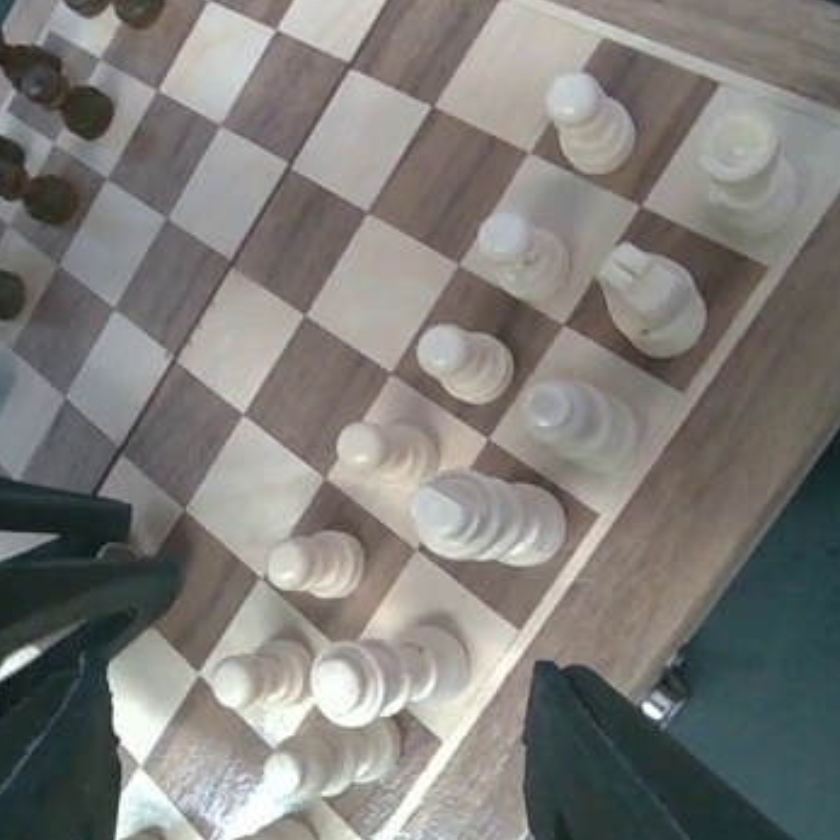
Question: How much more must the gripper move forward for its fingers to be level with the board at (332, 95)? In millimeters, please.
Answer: 189 mm.

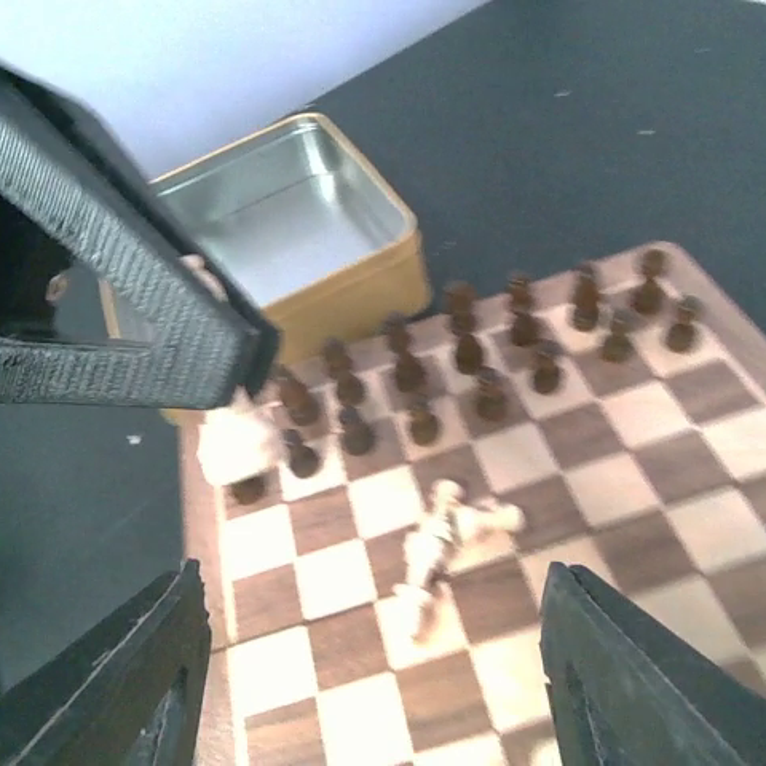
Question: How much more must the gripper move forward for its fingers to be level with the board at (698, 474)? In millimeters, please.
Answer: 144 mm.

